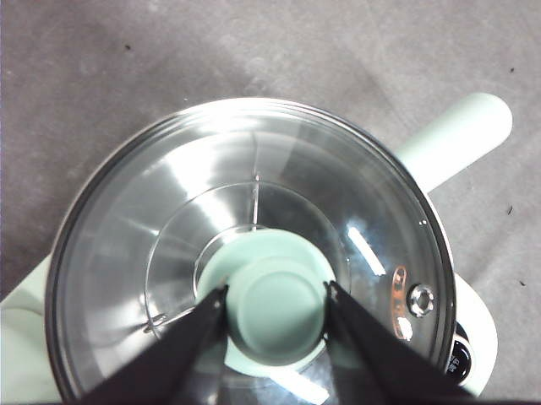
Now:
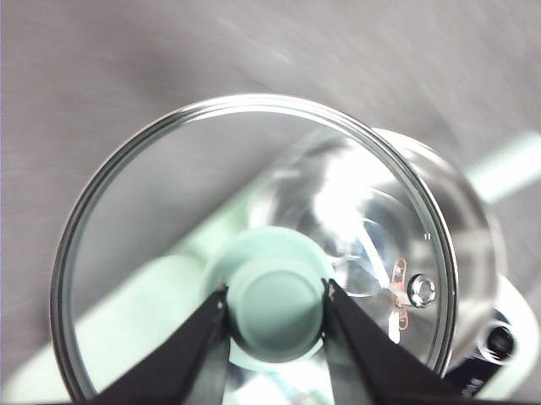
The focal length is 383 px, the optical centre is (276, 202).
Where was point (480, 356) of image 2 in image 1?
hidden
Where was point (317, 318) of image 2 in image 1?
moved
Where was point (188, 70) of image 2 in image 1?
[13, 34]
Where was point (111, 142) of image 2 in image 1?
out of view
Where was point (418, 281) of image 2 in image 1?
moved
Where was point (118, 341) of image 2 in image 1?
out of view
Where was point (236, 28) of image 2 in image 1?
out of view
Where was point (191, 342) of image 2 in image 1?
on the gripper
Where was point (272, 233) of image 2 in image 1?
moved
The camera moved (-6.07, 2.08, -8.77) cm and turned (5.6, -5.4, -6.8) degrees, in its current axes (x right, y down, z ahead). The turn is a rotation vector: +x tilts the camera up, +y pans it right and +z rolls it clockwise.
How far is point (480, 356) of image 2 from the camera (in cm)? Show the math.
Same point in image 1: hidden, so can't triangulate
Estimated depth ≈ 30.2 cm
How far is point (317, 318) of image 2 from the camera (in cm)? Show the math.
Same point in image 1: it moved, so can't triangulate
Estimated depth ≈ 10.6 cm
